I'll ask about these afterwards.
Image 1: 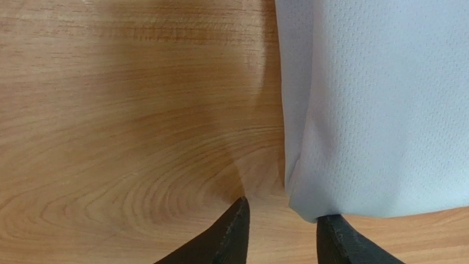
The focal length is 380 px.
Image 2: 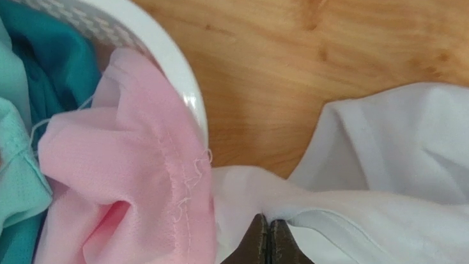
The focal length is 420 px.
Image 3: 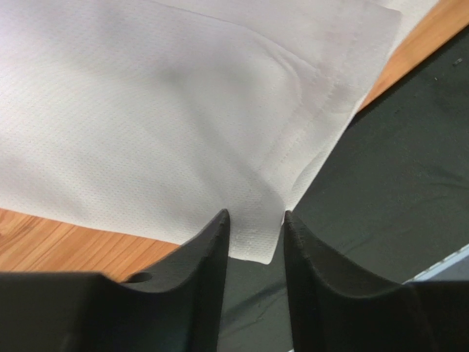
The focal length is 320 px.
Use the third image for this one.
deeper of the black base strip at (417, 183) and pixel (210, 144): the black base strip at (417, 183)
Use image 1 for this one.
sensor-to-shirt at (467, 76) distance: 0.118 metres
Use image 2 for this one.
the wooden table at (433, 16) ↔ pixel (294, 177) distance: 0.138 metres
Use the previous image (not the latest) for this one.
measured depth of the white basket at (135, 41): 0.205 metres
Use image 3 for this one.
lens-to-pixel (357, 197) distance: 0.161 metres
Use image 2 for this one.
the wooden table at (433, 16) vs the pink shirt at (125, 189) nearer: the pink shirt
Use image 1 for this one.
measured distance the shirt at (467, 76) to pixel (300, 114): 0.057 metres
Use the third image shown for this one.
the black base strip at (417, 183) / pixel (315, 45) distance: 0.094 metres
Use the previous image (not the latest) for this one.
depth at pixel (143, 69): 0.197 metres
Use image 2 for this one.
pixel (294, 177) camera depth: 0.274 metres
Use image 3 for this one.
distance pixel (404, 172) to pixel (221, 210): 0.094 metres
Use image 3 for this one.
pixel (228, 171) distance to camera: 0.142 metres
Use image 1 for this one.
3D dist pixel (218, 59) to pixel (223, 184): 0.048 metres
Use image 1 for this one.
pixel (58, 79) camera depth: 0.119 metres
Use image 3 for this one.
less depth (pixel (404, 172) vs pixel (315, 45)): pixel (315, 45)
